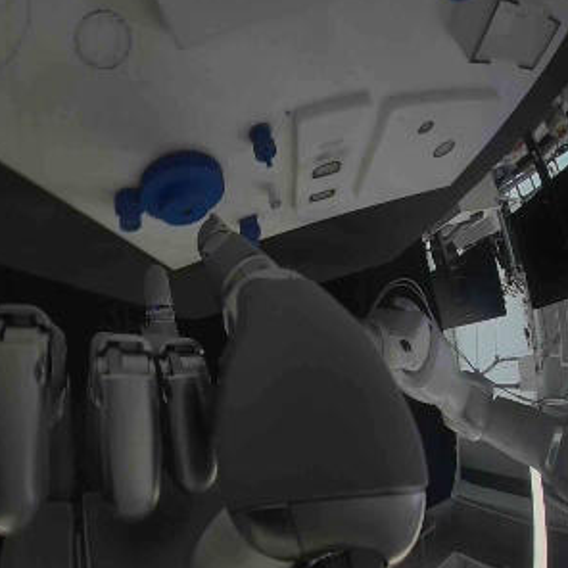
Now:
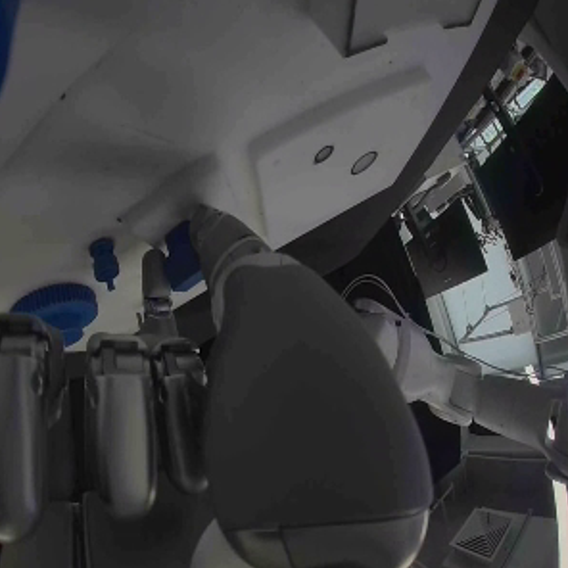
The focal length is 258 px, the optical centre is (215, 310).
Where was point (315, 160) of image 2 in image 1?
[420, 129]
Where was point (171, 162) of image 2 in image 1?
[347, 83]
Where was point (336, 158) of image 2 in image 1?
[431, 135]
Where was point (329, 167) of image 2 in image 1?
[423, 141]
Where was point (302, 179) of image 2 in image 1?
[405, 142]
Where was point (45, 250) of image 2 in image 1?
[231, 104]
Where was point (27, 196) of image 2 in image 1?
[262, 45]
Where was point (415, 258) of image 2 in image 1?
[438, 286]
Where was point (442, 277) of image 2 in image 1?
[462, 311]
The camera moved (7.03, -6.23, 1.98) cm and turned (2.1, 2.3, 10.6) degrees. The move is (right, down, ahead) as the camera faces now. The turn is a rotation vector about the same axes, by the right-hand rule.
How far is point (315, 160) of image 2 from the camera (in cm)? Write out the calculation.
Match in image 1: (420, 129)
Lens distortion: too large to triangulate
Depth ≈ 13.2 cm
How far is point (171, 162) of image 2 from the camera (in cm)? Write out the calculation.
Match in image 1: (347, 83)
Lens distortion: too large to triangulate
Depth ≈ 10.3 cm
